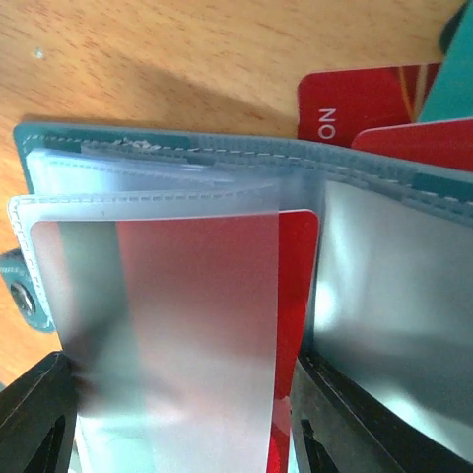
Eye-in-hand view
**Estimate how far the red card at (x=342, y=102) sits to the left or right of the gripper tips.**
2.7 centimetres to the right

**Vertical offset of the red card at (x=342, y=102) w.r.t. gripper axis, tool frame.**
6.3 centimetres up

